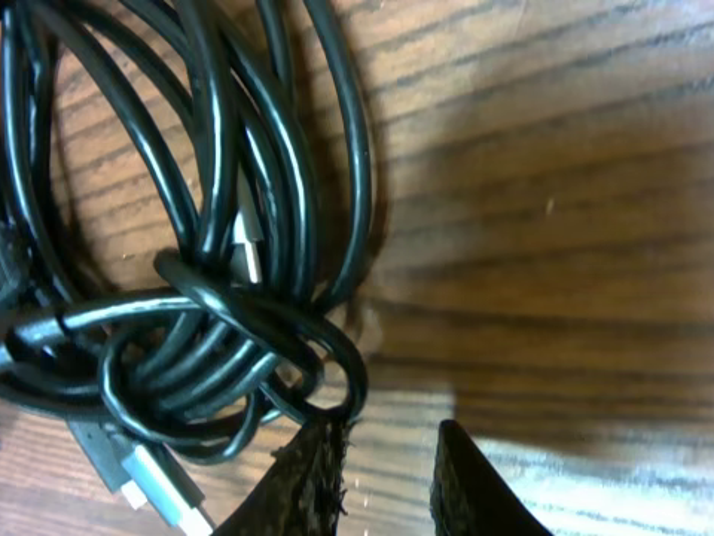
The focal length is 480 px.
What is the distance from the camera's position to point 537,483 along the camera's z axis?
0.096 meters

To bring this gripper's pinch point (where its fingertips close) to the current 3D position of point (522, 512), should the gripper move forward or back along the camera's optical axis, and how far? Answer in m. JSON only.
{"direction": "back", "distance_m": 0.036}

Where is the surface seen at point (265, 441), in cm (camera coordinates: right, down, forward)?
(-2.3, 4.5, 12.6)

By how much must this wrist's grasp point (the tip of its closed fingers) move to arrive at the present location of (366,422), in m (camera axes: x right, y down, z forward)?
(-0.004, 0.001, 0.016)

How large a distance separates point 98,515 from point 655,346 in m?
0.177

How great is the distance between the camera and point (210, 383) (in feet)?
0.342

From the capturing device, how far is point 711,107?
0.069 meters

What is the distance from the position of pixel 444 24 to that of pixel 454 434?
0.235 ft

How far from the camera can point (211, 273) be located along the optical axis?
0.315 ft

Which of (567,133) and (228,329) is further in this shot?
(228,329)

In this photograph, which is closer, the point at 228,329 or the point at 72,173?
the point at 228,329

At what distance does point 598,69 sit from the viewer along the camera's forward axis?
0.075 metres

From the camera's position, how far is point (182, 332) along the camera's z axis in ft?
0.344

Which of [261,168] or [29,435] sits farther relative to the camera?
[29,435]

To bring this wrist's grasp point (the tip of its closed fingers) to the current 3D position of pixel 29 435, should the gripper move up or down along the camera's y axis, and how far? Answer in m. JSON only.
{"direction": "down", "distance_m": 0.023}

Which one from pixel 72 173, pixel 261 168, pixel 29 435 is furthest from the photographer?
pixel 29 435

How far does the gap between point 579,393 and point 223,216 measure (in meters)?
0.076

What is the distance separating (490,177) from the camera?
86 millimetres

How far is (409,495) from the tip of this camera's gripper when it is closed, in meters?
0.025

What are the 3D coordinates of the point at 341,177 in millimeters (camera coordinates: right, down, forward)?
(-3, -18, 99)

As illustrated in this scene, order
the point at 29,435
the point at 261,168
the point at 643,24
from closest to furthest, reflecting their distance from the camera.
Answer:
the point at 643,24 → the point at 261,168 → the point at 29,435

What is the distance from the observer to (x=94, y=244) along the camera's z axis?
0.444 ft

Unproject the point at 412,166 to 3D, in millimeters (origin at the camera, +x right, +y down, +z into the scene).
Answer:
(11, -20, 92)

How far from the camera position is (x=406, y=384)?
104mm

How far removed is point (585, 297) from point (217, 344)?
0.240 ft
